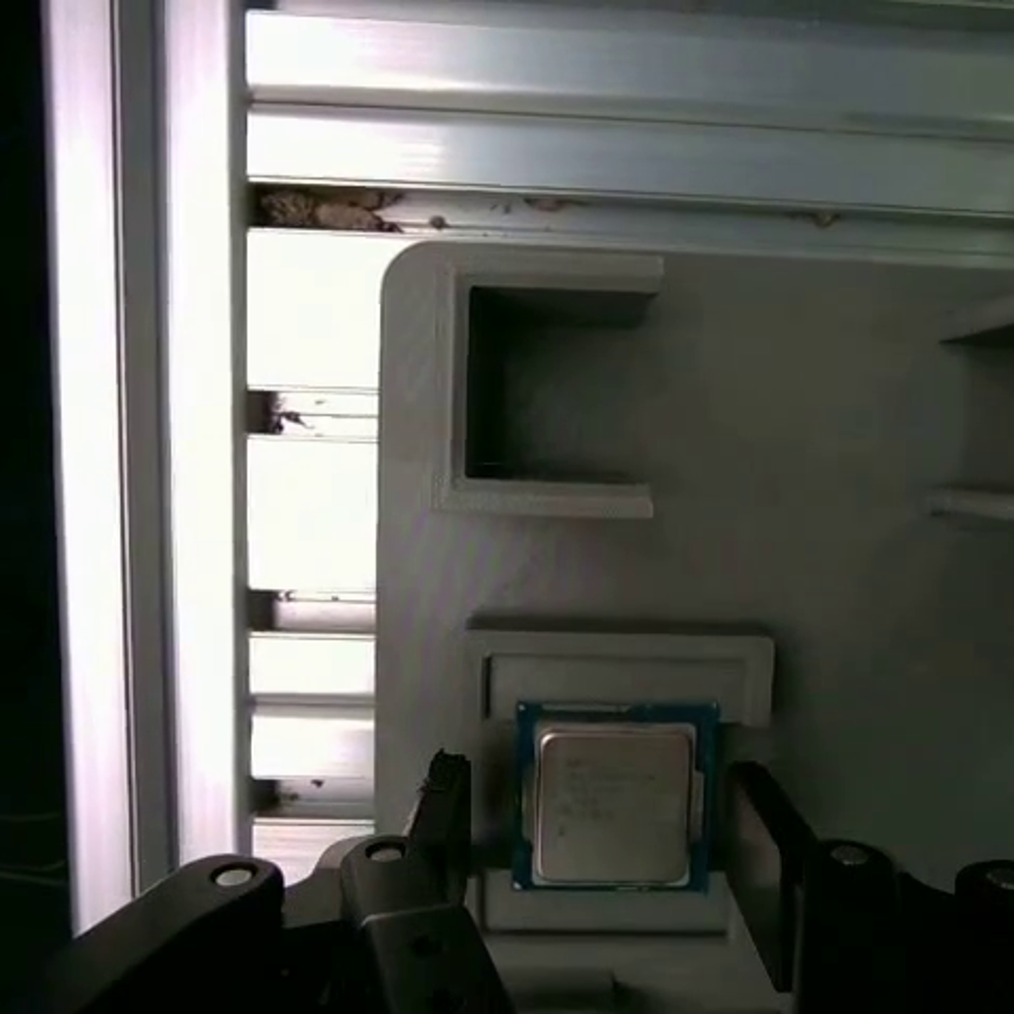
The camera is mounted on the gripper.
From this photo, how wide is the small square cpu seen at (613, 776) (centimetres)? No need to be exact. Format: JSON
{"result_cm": 4}
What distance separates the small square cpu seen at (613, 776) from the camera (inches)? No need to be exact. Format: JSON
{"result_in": 6}
